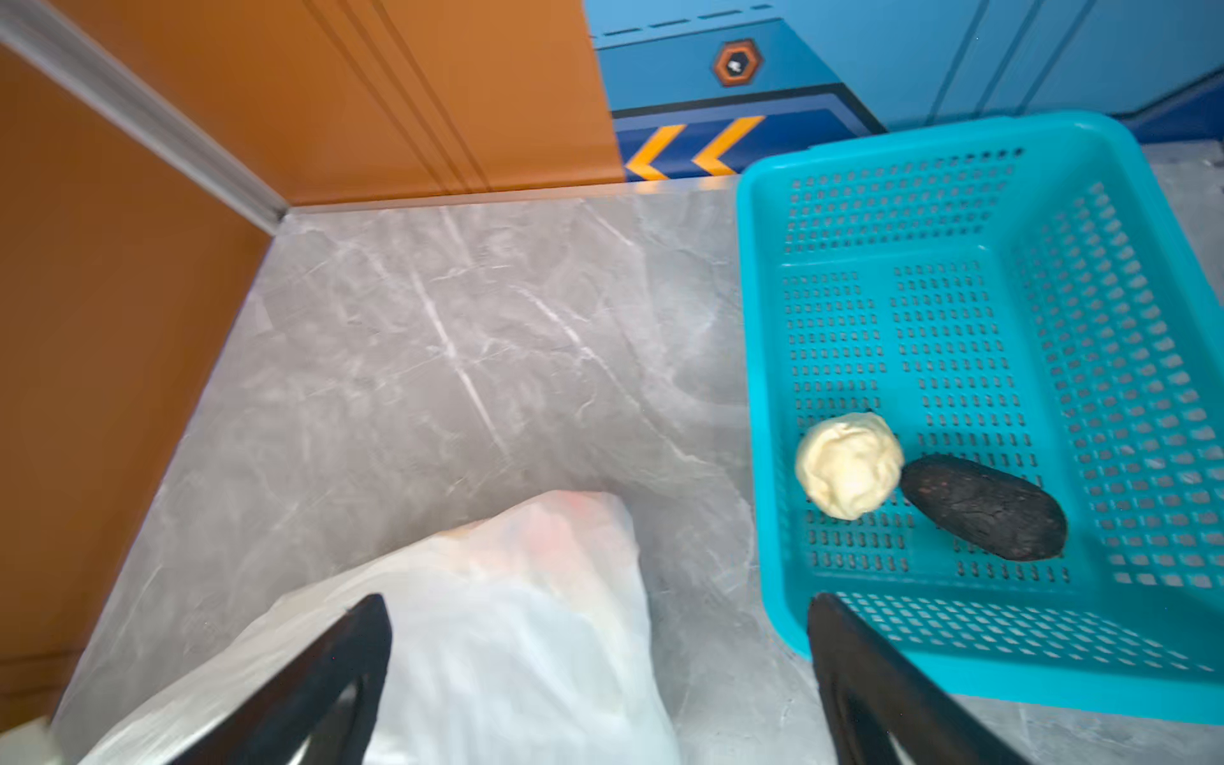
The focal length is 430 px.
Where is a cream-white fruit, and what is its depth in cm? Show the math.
Location: (850, 463)
Endpoints: (803, 488), (898, 441)
Size in the image = √((898 - 803)² + (488 - 441)²) = 106 px
Real size ≈ 7.5 cm
Depth = focal length · real size / size in the image = 430 · 7.5 / 106 = 30.4 cm
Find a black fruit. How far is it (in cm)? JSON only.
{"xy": [985, 507], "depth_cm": 28.9}
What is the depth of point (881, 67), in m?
0.406
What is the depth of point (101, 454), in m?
0.545
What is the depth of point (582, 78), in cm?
46.1
